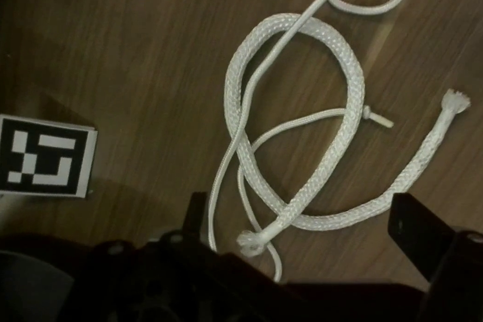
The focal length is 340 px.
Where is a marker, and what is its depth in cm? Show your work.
Location: (41, 155)
Endpoints: (38, 195), (48, 121)
Size in the image = √((48 - 38)² + (195 - 121)²) = 75 px
Physical size ≈ 6.5 cm
Depth = focal length · physical size / size in the image = 340 · 6.5 / 75 = 29.5 cm
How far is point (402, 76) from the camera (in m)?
0.30
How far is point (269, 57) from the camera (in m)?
0.27
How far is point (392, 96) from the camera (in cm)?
30.1
